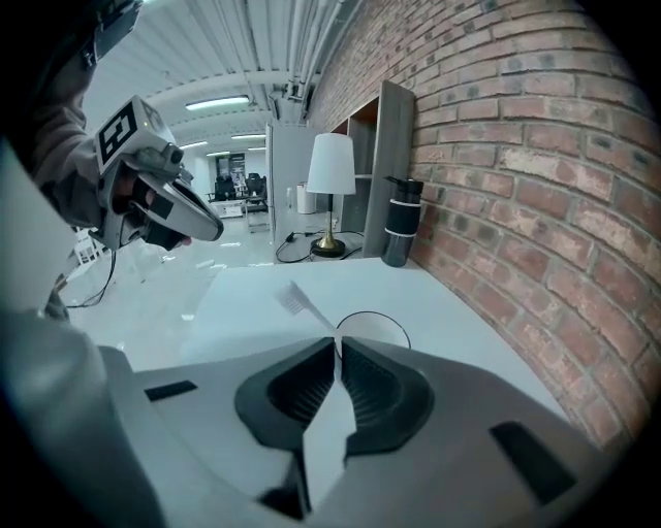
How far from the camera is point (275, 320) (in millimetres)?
271

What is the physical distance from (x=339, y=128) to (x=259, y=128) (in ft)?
16.386

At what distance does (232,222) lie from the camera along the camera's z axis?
341.9cm

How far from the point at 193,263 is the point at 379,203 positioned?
8.483 ft

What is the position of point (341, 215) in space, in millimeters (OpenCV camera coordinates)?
(34, -238, 736)

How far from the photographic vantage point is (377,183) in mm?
456

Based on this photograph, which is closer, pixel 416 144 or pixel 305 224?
pixel 416 144

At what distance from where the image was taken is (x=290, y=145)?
4.107 feet

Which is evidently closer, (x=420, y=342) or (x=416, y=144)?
(x=420, y=342)

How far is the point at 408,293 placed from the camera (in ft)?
1.170

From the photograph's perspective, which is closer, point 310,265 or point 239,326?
point 239,326

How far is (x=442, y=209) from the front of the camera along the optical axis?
1.212 feet

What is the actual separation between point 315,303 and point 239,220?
13.808 ft

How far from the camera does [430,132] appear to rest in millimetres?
339

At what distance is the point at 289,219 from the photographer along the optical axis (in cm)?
93.8

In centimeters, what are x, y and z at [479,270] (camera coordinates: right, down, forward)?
(33.4, 1.5, 28.4)

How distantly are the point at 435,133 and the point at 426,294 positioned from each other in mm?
455
